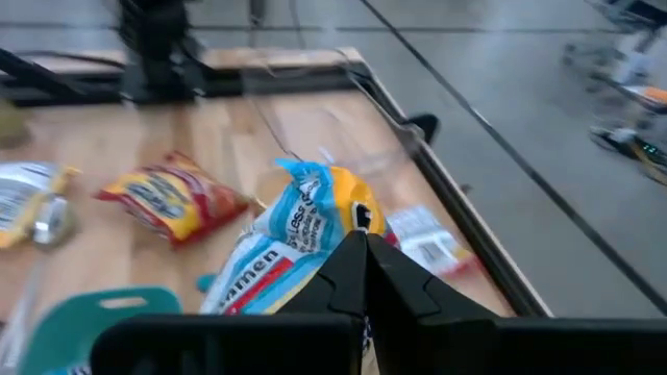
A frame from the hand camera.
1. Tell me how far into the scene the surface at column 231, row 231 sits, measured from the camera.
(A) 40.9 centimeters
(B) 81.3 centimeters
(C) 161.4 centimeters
(A) 40.9 centimeters
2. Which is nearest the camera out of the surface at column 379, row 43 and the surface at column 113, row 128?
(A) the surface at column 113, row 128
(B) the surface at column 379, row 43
(A) the surface at column 113, row 128
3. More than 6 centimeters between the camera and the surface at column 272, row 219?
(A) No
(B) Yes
(B) Yes
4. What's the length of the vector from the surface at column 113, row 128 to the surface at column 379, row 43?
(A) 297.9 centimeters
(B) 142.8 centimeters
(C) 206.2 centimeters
(A) 297.9 centimeters
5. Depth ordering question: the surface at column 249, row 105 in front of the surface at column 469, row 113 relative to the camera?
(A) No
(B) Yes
(B) Yes
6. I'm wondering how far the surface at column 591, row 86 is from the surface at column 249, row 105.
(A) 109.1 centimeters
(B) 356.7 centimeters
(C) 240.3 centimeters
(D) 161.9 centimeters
(B) 356.7 centimeters
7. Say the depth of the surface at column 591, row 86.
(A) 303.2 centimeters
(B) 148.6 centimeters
(A) 303.2 centimeters
